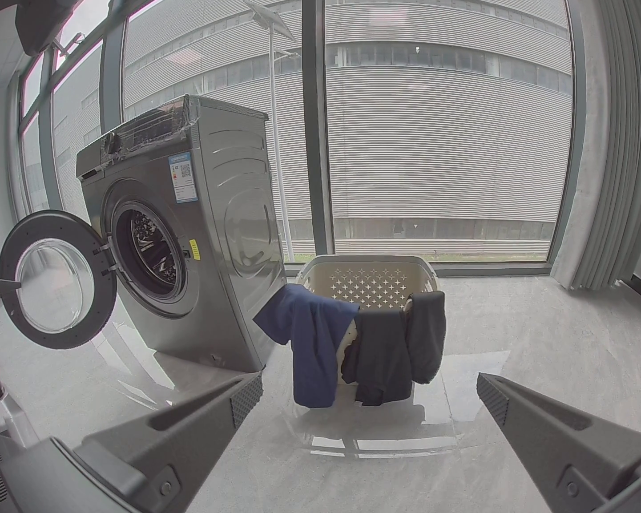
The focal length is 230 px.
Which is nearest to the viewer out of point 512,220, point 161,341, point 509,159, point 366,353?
point 366,353

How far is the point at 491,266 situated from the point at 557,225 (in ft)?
1.775

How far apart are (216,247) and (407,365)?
55.0cm

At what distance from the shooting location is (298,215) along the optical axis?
1283mm

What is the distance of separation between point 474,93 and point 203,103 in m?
1.179

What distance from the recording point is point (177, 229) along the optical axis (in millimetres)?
554

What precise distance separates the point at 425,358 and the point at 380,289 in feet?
1.005

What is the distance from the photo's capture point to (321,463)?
0.464 m

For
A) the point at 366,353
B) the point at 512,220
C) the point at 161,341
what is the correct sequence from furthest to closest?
the point at 512,220, the point at 161,341, the point at 366,353

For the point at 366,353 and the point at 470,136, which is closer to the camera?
the point at 366,353

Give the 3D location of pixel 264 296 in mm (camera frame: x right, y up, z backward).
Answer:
(-196, -136, -797)

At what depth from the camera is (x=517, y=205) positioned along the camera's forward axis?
3.303 feet

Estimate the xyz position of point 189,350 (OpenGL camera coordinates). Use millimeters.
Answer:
(-492, -337, -779)

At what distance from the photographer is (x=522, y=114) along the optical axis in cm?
80.1

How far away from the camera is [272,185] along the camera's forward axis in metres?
0.848

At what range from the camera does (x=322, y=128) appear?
3.346 feet

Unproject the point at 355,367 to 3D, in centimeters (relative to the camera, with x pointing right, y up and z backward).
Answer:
(8.3, -28.8, -56.2)

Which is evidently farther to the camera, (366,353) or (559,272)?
(559,272)

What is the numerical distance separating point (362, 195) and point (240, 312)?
850mm

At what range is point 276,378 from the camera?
0.738m

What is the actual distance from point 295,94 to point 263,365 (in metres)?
1.188

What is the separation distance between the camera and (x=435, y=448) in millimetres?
436

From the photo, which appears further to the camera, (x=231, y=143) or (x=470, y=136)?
(x=470, y=136)
